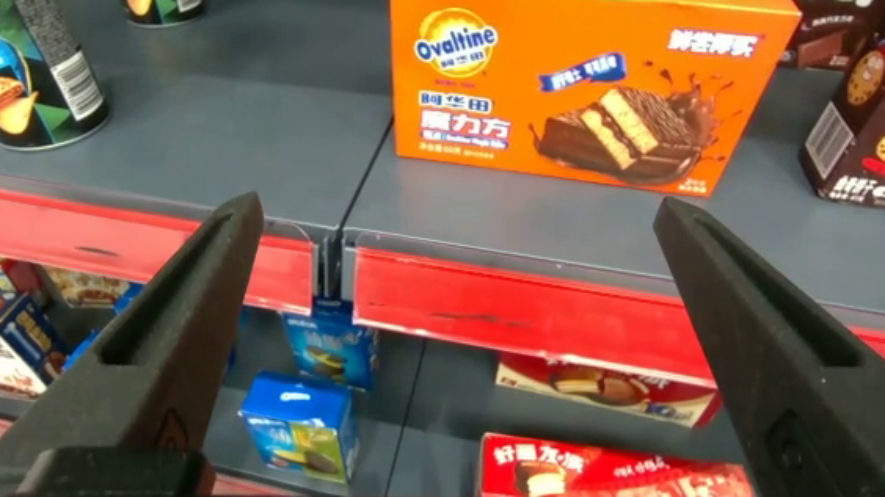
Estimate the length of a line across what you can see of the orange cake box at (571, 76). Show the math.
True span ≈ 16.5 cm
Edge pixels: (393, 63), (762, 90)
Apparent span = √((762 - 393)² + (90 - 63)²) = 370 px
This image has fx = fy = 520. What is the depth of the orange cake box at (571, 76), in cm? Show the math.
Distance = focal length · true span / apparent span = 520 · 16.5 / 370 = 23.2 cm
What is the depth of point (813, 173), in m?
0.28
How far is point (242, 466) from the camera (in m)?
0.52
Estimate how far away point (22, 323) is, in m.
0.57
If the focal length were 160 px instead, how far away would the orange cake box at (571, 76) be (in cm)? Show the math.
Distance = focal length · true span / apparent span = 160 · 16.5 / 370 = 7.1 cm
